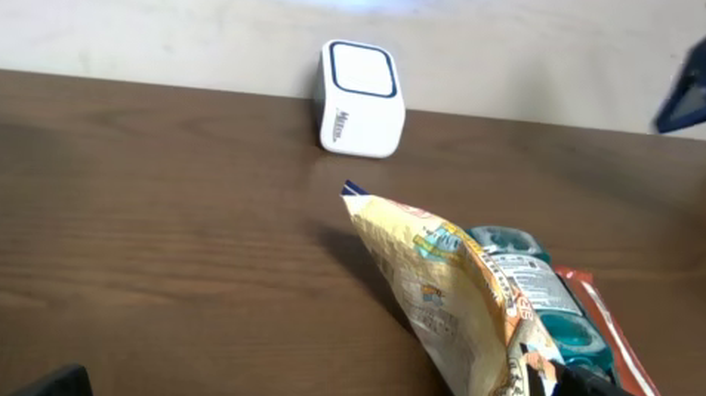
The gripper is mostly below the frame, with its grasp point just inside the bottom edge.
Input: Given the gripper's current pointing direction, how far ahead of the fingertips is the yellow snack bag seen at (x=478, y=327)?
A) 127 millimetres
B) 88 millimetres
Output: A)
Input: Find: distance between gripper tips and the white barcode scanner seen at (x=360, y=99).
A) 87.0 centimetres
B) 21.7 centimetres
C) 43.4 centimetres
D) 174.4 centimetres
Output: C)
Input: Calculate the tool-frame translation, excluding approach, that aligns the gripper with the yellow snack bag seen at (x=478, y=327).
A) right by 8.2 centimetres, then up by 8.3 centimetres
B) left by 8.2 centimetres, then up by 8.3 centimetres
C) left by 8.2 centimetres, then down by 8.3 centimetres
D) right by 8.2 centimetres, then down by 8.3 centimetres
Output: D)
